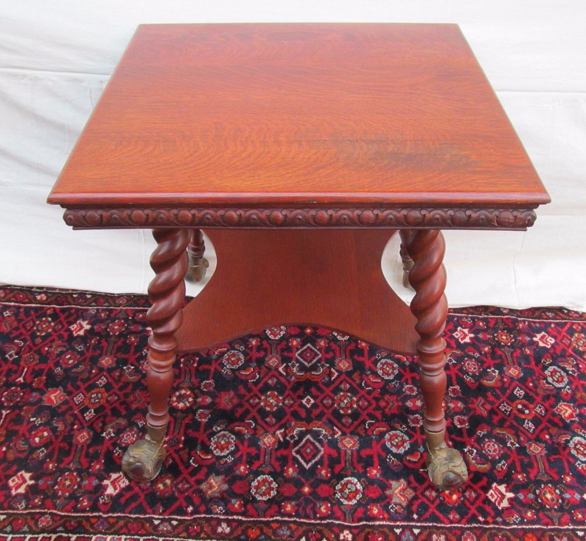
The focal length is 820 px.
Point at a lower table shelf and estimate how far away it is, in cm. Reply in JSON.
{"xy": [297, 287], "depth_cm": 164.8}
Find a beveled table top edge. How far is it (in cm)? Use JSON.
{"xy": [310, 199], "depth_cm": 115.3}
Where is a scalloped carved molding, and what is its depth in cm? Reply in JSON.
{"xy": [302, 218], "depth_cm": 117.3}
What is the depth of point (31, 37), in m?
1.689
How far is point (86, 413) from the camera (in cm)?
166.0
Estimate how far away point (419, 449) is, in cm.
159.6
